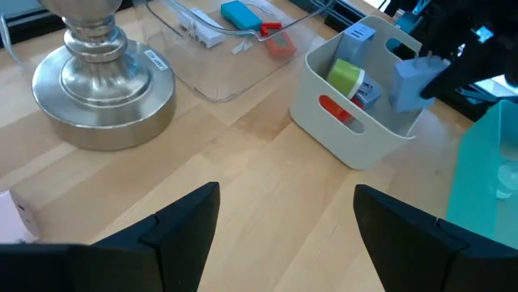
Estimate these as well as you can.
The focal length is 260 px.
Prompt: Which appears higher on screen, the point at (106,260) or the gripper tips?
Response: The gripper tips are higher in the photo.

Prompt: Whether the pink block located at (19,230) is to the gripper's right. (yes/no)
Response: No

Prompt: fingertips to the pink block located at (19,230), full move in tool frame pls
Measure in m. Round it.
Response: In the gripper frame, the offset from the fingertips to the pink block located at (19,230) is 0.18 m left, 0.06 m down and 0.05 m forward.

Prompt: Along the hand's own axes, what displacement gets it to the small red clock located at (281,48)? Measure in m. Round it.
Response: It's 0.01 m right, 0.06 m up and 0.26 m forward.

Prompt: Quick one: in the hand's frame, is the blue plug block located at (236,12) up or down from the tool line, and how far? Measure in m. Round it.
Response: It's 0.11 m up.

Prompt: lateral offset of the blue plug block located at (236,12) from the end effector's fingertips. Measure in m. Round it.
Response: Looks like 0.05 m left.

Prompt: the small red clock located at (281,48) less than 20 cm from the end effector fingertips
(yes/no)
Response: No

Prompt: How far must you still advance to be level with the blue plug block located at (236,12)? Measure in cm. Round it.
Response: 35 cm ahead.

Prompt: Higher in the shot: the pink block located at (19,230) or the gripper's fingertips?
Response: In the shot, the gripper's fingertips appear higher than the pink block located at (19,230).

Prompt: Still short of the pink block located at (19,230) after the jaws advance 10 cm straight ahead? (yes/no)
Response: No

